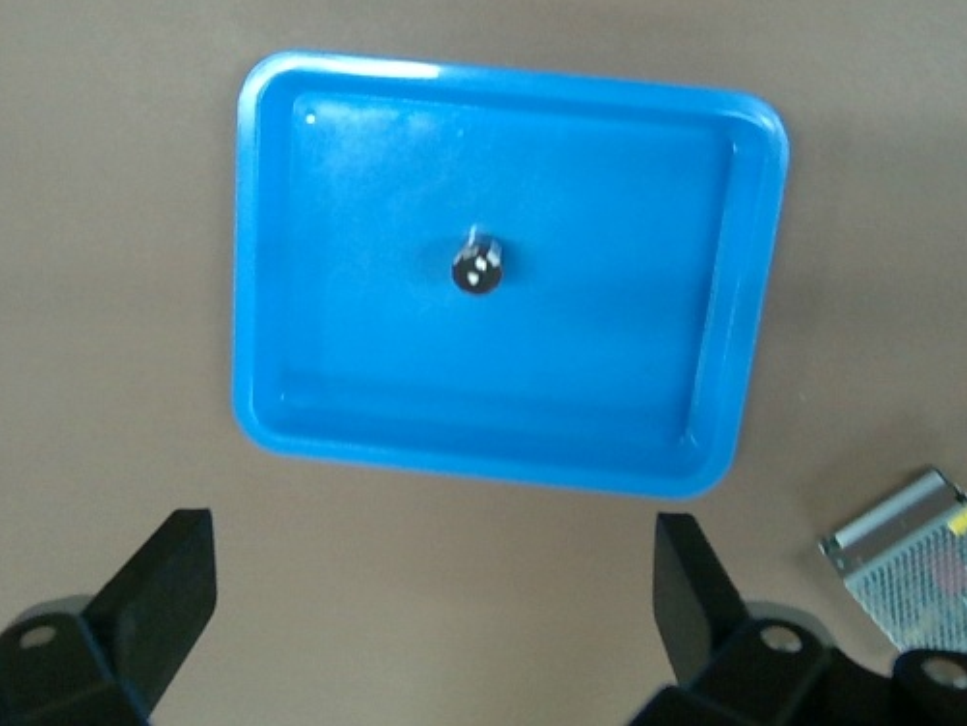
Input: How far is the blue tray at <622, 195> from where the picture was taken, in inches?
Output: 19.0 inches
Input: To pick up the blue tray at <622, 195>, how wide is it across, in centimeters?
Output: 33.4 centimeters
